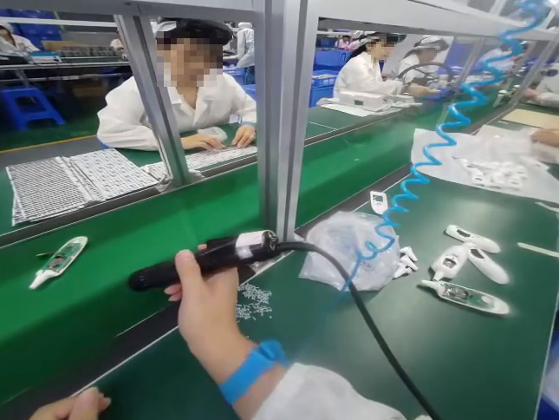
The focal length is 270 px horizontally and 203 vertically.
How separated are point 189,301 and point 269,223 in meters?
0.16

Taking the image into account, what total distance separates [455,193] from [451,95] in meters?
1.64

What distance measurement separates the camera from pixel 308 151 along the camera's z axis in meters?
0.89

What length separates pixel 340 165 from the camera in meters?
0.79

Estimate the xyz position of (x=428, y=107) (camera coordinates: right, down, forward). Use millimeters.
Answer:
(954, -856, 1539)

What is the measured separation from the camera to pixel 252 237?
0.966 feet

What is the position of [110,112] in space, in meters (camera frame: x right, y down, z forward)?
(-0.516, -0.392, 0.775)

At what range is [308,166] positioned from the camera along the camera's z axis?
2.525ft

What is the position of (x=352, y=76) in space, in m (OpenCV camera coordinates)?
(0.448, -1.078, 1.454)

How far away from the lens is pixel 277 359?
0.28 metres

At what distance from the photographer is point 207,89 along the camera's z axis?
0.91m

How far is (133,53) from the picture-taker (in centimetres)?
39.7

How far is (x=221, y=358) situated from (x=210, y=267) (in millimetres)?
105

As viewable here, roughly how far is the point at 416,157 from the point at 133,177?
0.84 metres

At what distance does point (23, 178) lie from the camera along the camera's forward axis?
0.69 metres

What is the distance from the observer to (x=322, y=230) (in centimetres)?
48.6
